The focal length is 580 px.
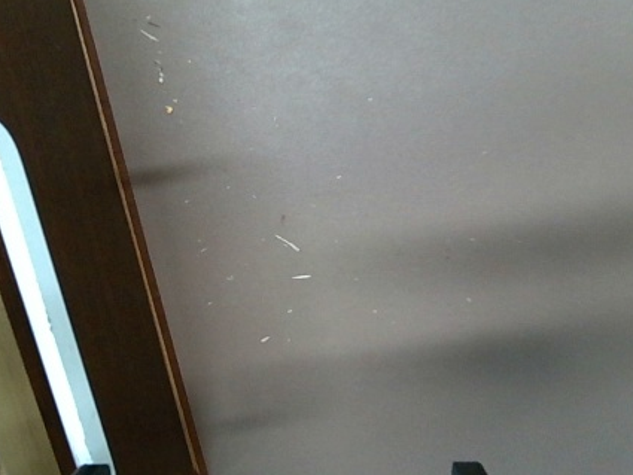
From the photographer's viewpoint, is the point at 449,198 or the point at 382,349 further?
the point at 382,349

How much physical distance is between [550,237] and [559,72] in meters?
0.09

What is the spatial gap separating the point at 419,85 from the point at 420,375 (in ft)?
0.57

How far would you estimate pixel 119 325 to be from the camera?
1.044 feet

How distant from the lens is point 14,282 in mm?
236

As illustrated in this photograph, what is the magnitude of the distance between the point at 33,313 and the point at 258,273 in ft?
0.54

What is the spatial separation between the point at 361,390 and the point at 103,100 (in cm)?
23.5

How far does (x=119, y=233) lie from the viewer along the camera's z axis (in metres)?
0.34

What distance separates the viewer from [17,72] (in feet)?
0.89

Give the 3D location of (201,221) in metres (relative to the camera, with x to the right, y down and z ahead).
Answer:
(-0.070, -0.010, 0.355)

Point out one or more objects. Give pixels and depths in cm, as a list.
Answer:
- white handle [18,270]: 20.1 cm

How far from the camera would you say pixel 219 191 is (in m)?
0.35

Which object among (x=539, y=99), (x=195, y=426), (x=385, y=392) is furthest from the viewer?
(x=195, y=426)

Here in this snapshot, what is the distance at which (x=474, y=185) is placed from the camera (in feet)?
1.07

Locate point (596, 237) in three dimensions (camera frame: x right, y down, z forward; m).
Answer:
(0.158, 0.000, 0.323)

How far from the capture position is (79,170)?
30.7cm

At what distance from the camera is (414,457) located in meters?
0.37

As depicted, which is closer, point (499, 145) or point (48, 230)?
point (48, 230)
